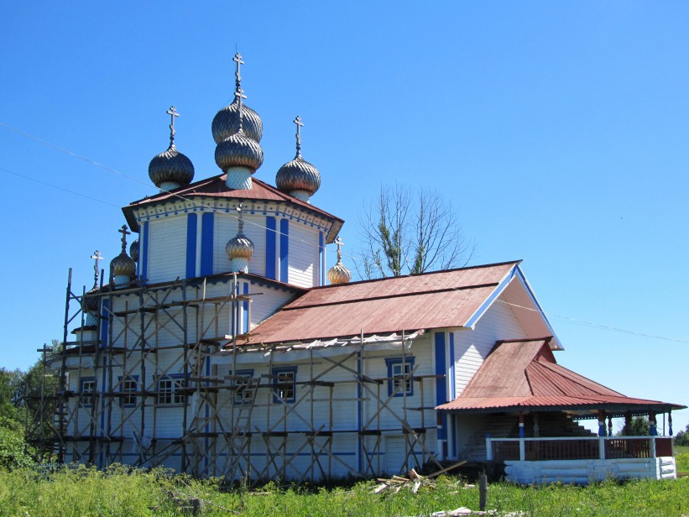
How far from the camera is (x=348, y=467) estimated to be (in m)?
20.2

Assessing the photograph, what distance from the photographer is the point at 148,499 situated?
1398cm

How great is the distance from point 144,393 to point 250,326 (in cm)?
351

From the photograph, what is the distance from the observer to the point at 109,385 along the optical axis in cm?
2420

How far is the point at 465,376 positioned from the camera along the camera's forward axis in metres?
20.8

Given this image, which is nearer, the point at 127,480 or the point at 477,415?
the point at 127,480

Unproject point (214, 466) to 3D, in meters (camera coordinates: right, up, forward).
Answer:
(-3.50, -5.58, 22.03)

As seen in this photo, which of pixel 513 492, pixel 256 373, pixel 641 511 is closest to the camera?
pixel 641 511

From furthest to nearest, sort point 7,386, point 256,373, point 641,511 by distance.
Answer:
point 7,386
point 256,373
point 641,511

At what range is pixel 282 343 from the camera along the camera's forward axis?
21796 mm

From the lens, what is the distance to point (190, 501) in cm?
1351

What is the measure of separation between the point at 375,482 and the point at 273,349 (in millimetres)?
4919

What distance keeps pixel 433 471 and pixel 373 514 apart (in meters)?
5.84

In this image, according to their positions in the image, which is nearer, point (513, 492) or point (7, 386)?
point (513, 492)

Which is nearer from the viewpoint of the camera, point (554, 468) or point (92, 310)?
point (554, 468)

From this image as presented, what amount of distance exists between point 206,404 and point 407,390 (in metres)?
6.04

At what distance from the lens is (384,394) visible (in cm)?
2069

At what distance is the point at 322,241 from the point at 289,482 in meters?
9.28

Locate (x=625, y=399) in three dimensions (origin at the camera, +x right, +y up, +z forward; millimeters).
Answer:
(6426, -3214, 18702)

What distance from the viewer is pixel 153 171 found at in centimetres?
2828

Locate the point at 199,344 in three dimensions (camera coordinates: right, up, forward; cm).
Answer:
(-400, -237, 2259)

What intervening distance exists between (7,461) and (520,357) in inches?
634

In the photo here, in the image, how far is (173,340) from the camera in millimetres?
24511
